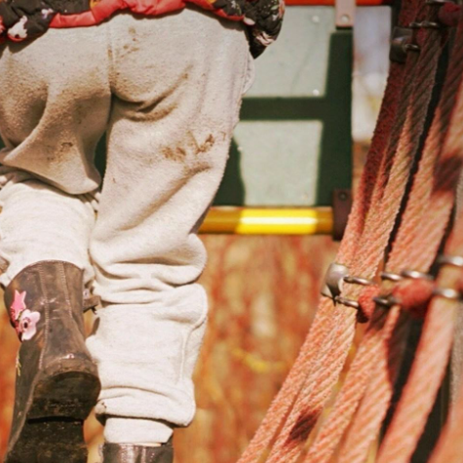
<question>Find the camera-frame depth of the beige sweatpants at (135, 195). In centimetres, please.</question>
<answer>136.4 cm.</answer>
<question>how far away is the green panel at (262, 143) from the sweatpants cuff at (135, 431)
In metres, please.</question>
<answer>0.644 m.</answer>
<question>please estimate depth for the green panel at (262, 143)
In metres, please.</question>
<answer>1.865 m.</answer>
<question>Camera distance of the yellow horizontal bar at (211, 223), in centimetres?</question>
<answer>174.0 cm.</answer>
